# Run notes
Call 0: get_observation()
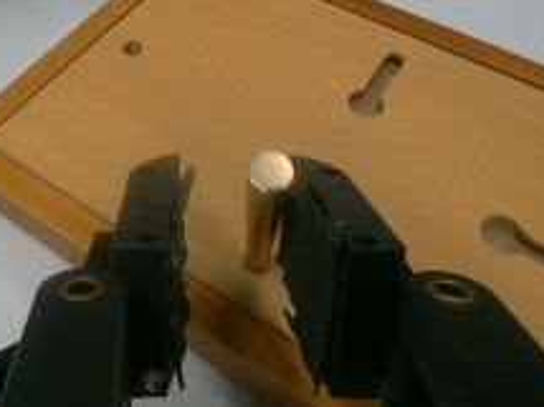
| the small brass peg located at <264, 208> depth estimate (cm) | 9.4 |
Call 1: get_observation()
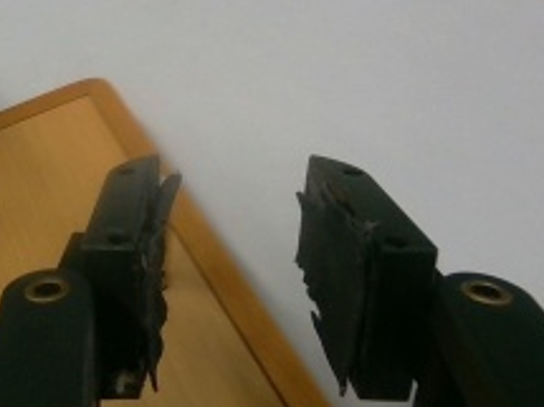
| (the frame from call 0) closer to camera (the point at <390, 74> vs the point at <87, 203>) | point at <87, 203> |
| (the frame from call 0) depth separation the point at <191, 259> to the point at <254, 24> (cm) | 4.5 |
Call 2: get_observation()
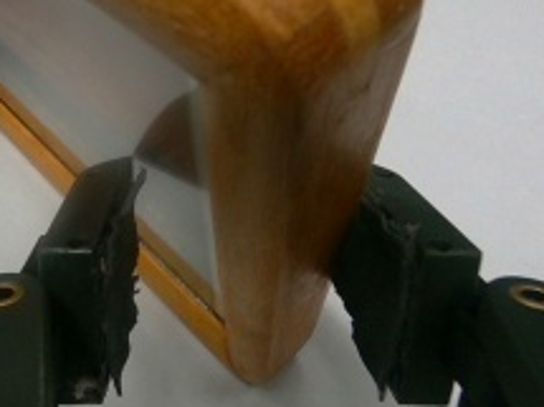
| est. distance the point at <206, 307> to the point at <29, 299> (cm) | 7.2 |
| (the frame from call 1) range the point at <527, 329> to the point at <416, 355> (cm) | 1.5 |
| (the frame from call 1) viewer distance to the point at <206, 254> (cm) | 17.1 |
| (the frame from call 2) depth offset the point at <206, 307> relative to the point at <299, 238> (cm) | 6.0 |
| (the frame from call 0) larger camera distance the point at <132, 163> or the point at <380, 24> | point at <380, 24> |
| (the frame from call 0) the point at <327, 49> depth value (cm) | 16.6 |
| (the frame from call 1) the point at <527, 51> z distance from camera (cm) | 24.2 |
